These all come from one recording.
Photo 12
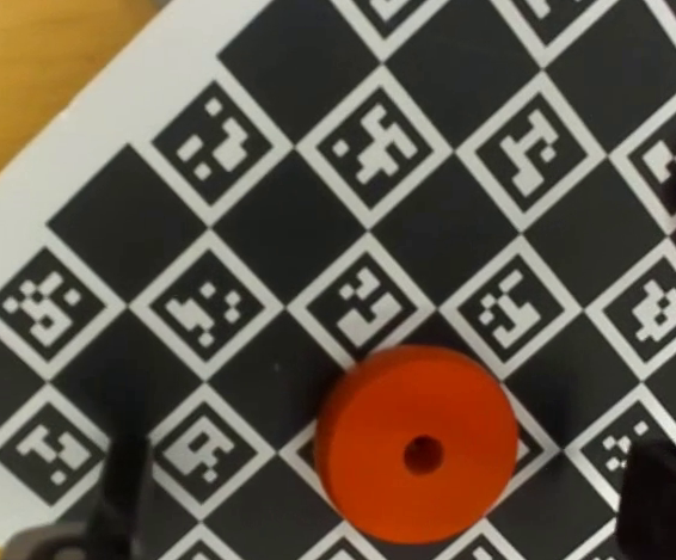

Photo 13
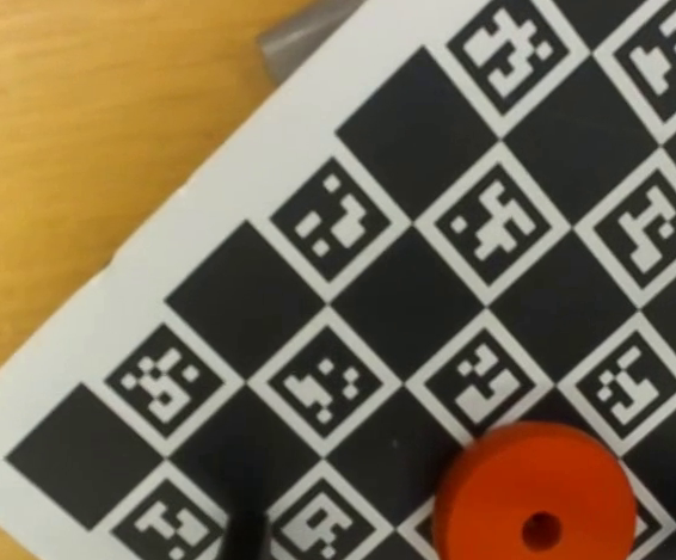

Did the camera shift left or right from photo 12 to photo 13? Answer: left
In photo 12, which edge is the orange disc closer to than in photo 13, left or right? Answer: left
